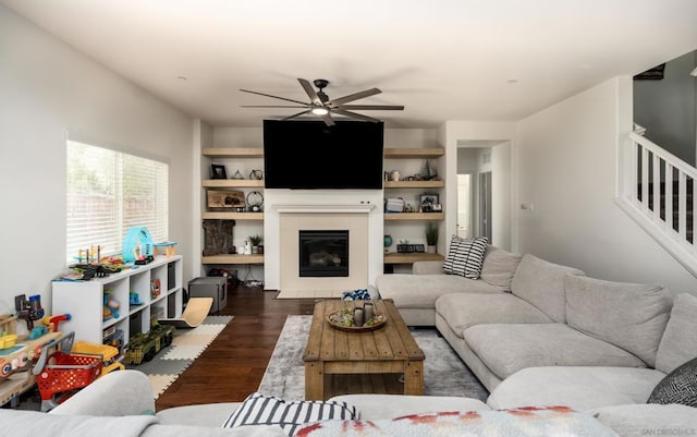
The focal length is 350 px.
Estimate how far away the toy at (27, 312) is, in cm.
242.2
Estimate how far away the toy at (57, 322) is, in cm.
254.5
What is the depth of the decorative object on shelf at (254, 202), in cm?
587.3
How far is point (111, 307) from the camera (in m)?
2.951
